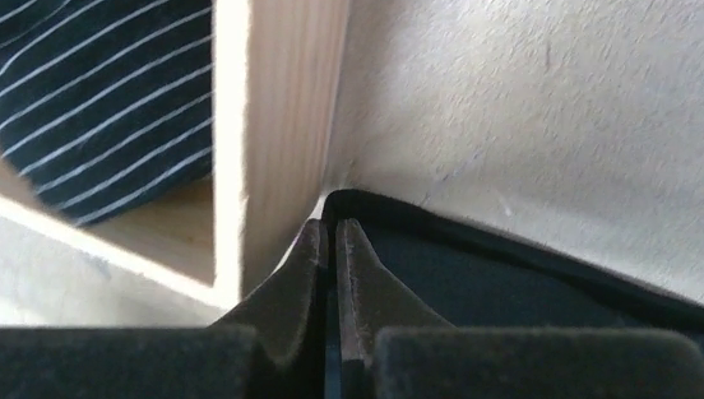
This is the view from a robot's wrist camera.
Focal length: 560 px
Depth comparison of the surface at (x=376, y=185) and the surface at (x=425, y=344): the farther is the surface at (x=376, y=185).
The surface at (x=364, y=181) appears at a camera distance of 0.156 m.
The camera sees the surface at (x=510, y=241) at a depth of 0.150 m.
